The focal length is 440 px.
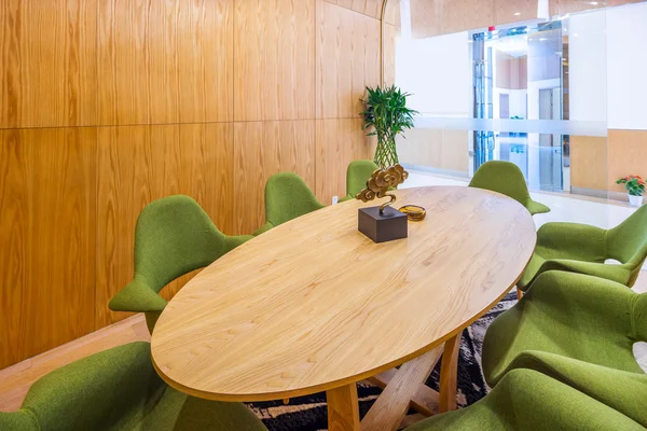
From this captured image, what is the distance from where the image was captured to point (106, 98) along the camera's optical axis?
2984mm

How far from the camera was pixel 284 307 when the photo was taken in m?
1.39

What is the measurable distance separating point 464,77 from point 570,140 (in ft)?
5.04

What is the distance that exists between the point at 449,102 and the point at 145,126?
4005mm

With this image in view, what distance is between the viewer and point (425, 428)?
1.19 metres

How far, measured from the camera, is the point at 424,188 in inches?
141

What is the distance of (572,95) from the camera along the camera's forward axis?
15.5 ft

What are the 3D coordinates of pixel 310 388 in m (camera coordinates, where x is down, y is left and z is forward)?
(0.39, 0.03, 1.00)

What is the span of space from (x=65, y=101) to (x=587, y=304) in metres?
3.07

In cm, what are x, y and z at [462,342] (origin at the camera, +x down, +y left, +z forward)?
(82, -89, 283)

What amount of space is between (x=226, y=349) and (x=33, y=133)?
227 centimetres

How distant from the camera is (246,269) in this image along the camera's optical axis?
1711mm

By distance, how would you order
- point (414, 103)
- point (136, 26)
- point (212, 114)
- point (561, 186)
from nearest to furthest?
1. point (136, 26)
2. point (212, 114)
3. point (561, 186)
4. point (414, 103)

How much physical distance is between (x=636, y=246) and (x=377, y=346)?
1909 millimetres

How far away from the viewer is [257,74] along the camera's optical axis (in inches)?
161

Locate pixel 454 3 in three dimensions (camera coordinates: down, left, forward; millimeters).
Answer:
(-2711, -1676, 5609)

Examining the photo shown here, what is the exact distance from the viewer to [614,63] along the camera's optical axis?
5.04 metres

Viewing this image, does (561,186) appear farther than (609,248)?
Yes

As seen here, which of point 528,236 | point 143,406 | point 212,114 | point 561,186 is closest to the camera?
point 143,406

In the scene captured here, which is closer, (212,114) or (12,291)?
(12,291)

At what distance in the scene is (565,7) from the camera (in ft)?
15.4

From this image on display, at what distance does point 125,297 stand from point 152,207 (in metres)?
0.58

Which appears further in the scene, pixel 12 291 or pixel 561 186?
pixel 561 186
